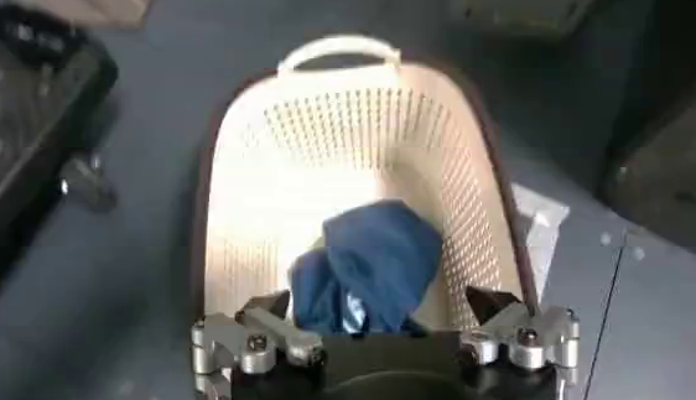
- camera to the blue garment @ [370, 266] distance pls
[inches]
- 20.3 in
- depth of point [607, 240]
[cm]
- 59.3 cm
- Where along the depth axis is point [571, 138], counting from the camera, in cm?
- 67.6 cm
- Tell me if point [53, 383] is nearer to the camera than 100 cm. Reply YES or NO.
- YES
